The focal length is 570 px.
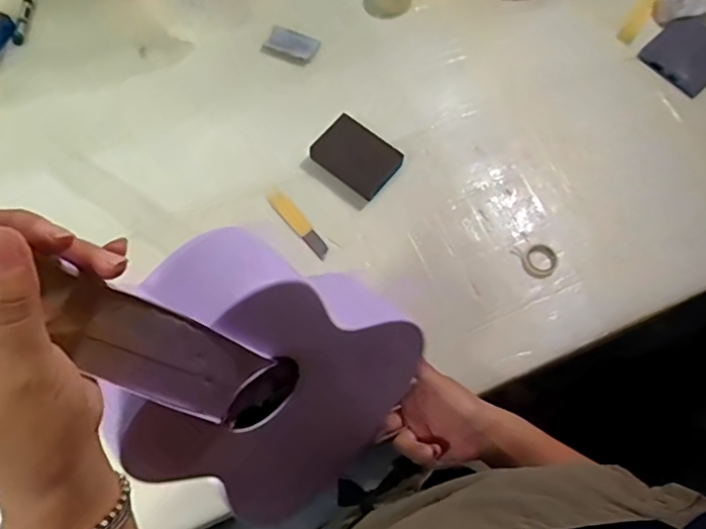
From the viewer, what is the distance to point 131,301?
0.257 meters

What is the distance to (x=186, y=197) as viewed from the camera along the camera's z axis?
69.0cm

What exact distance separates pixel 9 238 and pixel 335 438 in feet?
1.339

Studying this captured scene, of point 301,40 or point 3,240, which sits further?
point 301,40

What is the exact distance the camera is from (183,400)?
0.312 meters

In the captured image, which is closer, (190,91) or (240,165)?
(240,165)

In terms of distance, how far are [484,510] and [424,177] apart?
1.518 ft

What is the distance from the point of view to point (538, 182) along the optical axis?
698 mm

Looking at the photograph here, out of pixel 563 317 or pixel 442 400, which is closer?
pixel 442 400

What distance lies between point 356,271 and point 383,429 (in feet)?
0.623

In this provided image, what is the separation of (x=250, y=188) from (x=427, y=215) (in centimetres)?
21.2

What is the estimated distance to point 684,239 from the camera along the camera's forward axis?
2.327 ft

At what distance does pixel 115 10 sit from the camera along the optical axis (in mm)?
764

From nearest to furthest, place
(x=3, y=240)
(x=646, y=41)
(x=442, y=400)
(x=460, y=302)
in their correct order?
(x=3, y=240), (x=442, y=400), (x=460, y=302), (x=646, y=41)

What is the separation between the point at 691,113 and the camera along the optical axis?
720 millimetres

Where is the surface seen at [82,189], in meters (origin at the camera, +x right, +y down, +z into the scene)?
(-0.317, -0.088, 0.673)

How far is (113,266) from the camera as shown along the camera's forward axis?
23.0 cm

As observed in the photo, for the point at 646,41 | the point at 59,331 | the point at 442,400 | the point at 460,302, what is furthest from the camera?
the point at 646,41

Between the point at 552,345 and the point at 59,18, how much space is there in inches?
29.63

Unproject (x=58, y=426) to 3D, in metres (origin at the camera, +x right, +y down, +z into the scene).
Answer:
(-0.113, 0.062, 0.221)

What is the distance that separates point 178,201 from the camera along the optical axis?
0.688 metres

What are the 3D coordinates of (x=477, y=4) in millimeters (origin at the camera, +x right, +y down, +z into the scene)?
(167, -349, 771)

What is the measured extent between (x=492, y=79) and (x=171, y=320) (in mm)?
603
